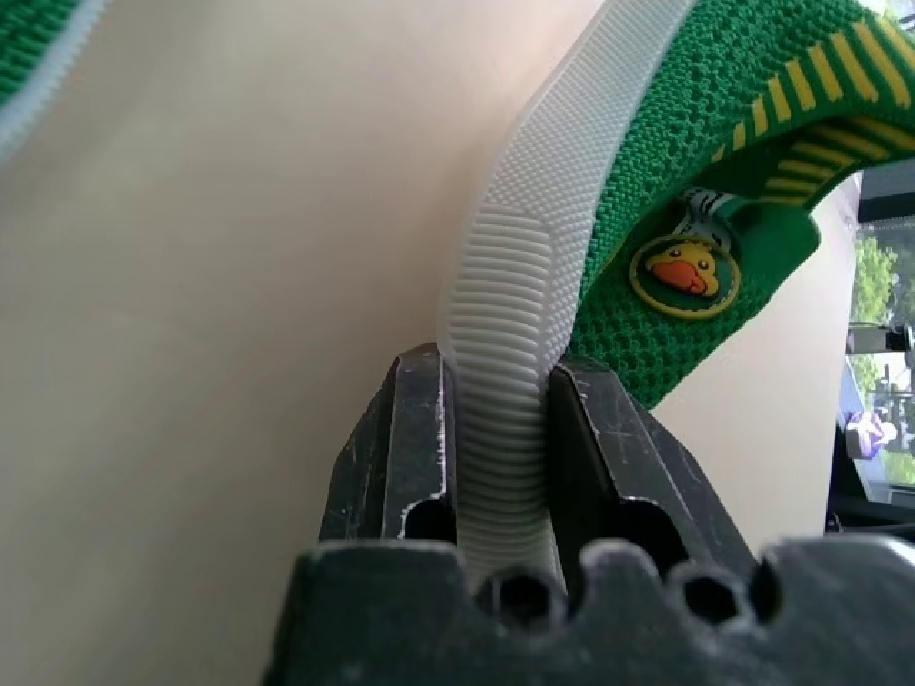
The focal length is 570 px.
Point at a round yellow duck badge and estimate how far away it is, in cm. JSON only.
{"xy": [681, 275], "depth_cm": 13.1}
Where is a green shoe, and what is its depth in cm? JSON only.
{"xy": [652, 265], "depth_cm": 13.3}
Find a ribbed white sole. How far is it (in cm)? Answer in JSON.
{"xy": [509, 303], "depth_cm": 8.4}
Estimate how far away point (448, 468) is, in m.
0.065
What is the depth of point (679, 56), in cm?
10.9
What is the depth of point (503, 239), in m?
0.087
